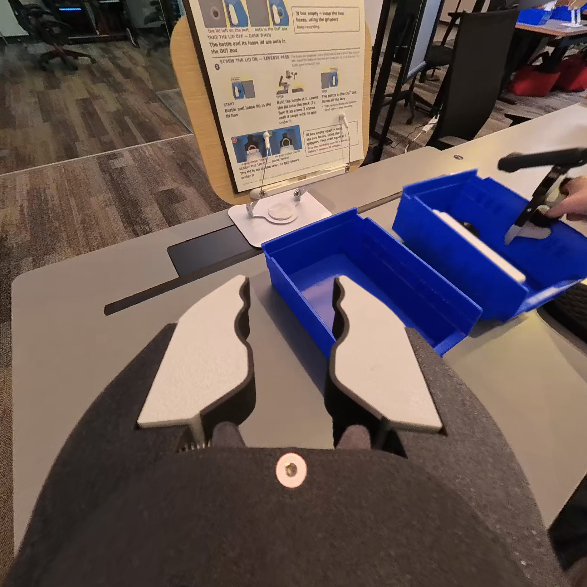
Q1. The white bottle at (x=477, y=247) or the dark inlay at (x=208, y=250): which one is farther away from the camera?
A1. The dark inlay is further.

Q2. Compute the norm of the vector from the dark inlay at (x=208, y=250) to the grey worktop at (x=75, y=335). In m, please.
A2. Close to 0.272 m.

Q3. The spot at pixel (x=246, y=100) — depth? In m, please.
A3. Estimated at 0.381 m.

